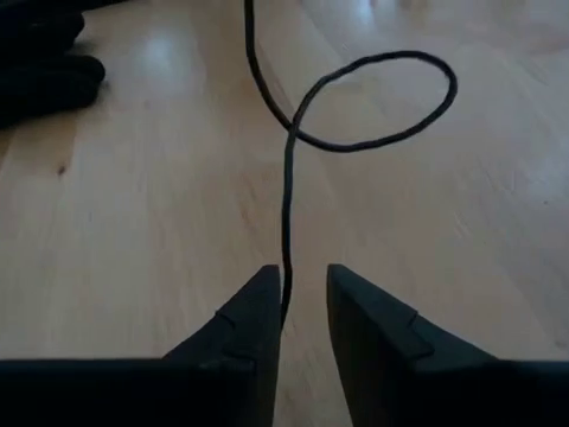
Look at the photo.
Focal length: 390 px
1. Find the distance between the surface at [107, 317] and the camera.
Approximately 14.6 cm.
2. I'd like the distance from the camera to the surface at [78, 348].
Close to 13.9 cm.
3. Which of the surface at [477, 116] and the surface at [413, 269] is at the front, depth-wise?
The surface at [413, 269] is nearer.
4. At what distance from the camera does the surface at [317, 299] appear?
Its depth is about 14.2 cm.
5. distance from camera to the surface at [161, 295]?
Roughly 15.0 cm from the viewpoint.
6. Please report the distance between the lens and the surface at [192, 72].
Somewhere near 25.9 cm.
